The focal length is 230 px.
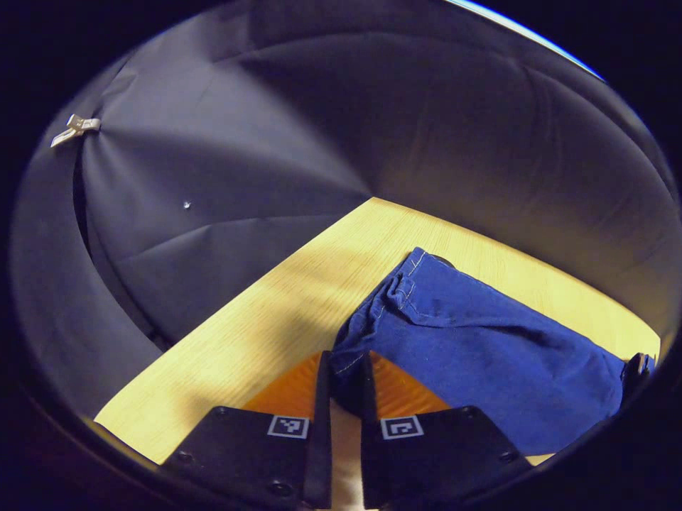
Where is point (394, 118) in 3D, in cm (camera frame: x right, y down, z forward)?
(6.2, -18.7, 22.0)

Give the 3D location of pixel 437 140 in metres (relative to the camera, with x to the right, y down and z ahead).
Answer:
(0.114, -0.157, 0.220)

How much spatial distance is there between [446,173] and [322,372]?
282 millimetres

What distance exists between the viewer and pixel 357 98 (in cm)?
21.2

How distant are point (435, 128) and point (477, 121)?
2.05 inches

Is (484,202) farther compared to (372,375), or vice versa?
(484,202)

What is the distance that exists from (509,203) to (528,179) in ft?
0.169

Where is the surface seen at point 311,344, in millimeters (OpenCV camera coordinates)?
(-24, 80, 167)

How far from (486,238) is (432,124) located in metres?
0.209

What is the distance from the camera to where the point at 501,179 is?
0.216 metres

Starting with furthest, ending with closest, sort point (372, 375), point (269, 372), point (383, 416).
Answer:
1. point (269, 372)
2. point (372, 375)
3. point (383, 416)

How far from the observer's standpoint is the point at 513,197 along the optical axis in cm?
22.4

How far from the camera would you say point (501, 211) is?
9.97 inches

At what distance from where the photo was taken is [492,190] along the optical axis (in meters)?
0.236

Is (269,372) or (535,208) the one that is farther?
(535,208)

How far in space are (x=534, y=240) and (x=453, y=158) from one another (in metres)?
0.189

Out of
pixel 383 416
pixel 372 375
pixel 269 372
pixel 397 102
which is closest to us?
pixel 383 416

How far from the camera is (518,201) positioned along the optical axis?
22.4 cm

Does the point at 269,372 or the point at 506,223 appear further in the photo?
the point at 506,223

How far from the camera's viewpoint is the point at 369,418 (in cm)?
6.7

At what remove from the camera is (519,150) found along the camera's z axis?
0.170m

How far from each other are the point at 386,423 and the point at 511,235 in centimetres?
33.9

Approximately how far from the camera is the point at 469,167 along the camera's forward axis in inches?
9.00
